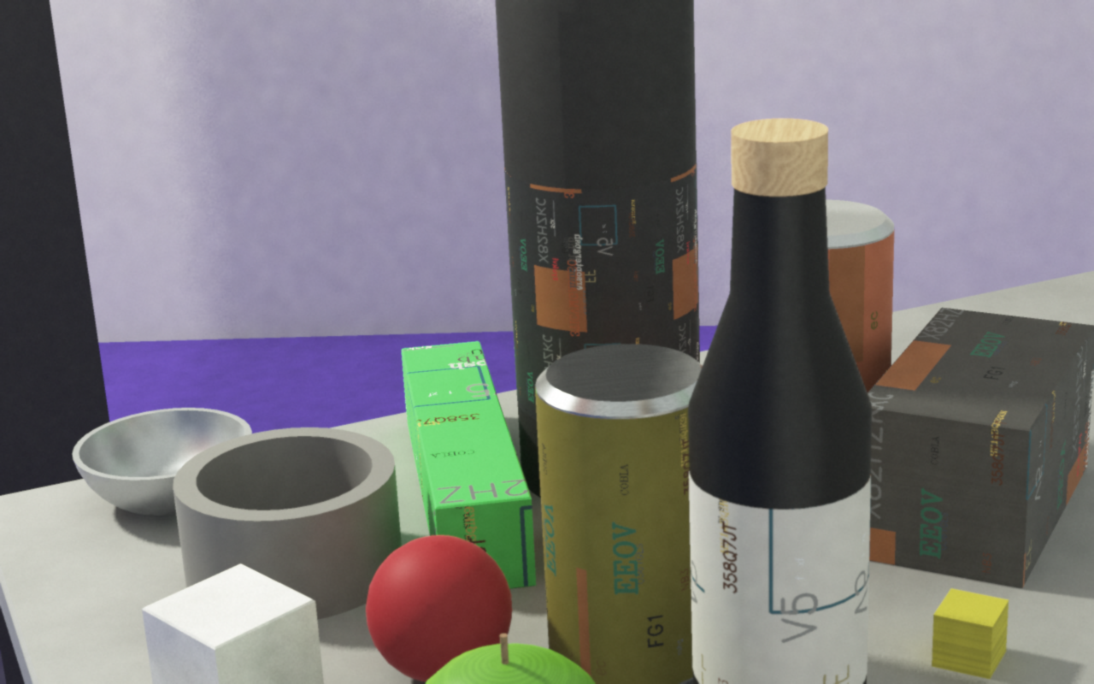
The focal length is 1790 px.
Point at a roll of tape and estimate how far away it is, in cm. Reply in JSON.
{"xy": [296, 539], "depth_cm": 73.6}
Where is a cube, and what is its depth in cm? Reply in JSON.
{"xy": [970, 633], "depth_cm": 68.1}
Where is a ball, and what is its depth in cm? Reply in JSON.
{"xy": [436, 604], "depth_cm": 66.9}
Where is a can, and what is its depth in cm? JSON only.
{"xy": [618, 510], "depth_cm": 65.2}
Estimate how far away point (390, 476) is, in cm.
76.7
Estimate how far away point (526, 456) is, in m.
0.85
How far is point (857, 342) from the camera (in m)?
0.83
